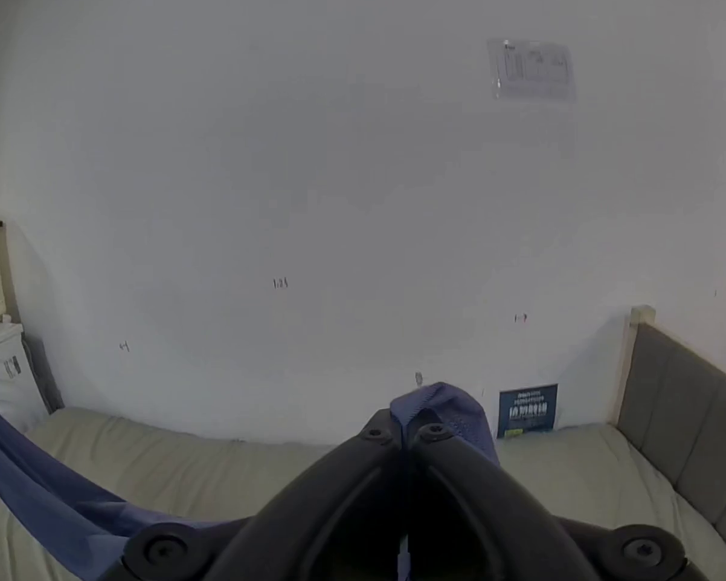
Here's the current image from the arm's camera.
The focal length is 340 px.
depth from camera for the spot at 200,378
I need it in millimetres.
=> 975 mm.
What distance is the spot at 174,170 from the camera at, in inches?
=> 32.8 in.
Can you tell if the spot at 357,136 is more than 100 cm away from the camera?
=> No.
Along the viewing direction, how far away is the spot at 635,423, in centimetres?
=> 65.1 cm.
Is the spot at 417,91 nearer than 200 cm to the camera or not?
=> Yes.
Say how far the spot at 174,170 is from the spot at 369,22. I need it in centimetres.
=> 64.8 cm.
